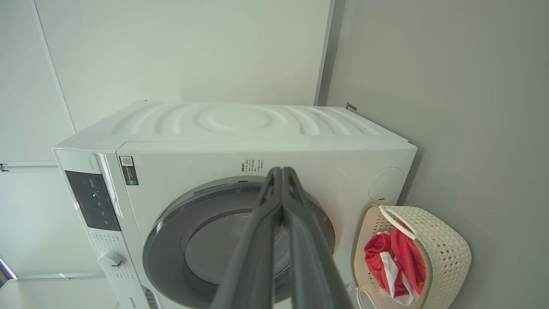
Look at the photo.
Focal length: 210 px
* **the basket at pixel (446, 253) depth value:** 32.3 centimeters
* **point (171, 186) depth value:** 36.9 centimeters
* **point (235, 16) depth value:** 72.2 centimeters
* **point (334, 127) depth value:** 48.0 centimeters
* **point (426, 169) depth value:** 43.0 centimeters
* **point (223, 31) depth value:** 73.2 centimeters
